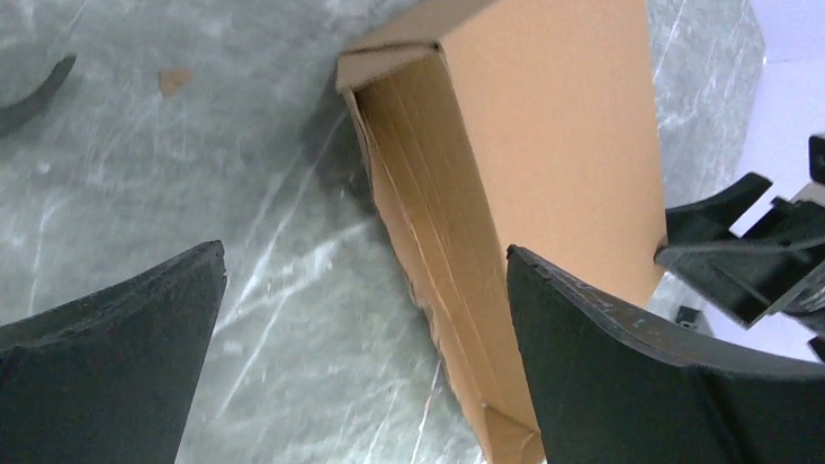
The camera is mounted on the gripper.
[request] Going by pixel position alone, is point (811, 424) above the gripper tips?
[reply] No.
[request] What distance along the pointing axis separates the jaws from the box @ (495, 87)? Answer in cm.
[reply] I'd say 8.0 centimetres.
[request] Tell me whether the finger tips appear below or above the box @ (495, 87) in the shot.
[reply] In the shot, the finger tips are below the box @ (495, 87).
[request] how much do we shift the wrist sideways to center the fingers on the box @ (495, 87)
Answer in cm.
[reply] Around 5.1 centimetres to the right.
